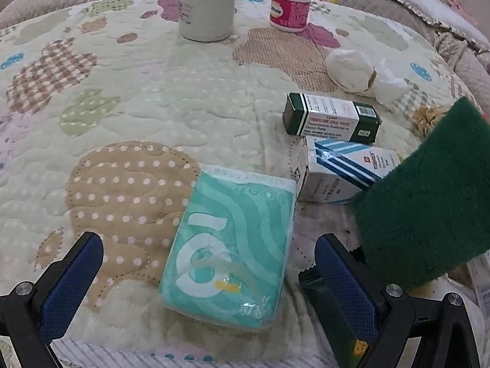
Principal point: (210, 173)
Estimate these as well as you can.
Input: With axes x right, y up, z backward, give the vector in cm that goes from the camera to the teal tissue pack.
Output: (0.7, -4.3, -10.5)
